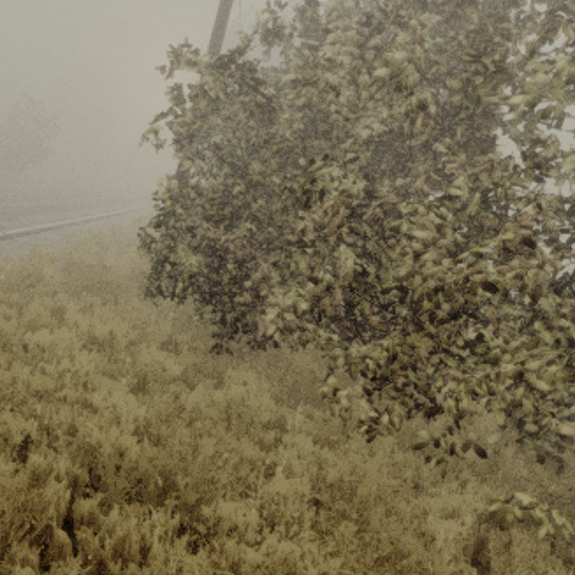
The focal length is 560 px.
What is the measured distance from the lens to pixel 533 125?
6.12 meters

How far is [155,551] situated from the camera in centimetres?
358

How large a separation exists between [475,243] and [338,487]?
2.69m

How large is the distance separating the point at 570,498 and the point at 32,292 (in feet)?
25.9

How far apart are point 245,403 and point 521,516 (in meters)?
2.63

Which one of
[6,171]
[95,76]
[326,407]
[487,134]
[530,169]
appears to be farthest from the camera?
[95,76]

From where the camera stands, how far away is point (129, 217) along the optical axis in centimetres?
2838

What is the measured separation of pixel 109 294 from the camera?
10197 mm

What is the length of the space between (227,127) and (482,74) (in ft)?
11.7

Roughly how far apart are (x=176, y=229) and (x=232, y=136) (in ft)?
5.70

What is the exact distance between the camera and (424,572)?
4.43m

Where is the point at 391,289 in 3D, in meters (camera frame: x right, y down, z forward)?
(0.85, 0.00, 5.17)

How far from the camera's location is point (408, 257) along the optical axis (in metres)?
5.09

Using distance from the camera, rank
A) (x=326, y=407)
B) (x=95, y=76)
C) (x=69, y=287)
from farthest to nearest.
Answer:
(x=95, y=76) > (x=69, y=287) > (x=326, y=407)

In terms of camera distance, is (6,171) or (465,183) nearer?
(465,183)

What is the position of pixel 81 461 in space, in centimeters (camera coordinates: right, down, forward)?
(-183, 154, 482)

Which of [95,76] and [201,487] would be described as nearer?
[201,487]

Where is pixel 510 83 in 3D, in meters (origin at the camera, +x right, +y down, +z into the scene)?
(2.27, -2.17, 6.34)

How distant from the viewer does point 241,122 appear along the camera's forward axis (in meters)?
7.74

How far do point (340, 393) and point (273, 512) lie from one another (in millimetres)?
1088

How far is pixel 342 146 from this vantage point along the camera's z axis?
8.39 meters

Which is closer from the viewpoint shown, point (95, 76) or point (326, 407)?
point (326, 407)

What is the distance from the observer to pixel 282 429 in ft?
21.6
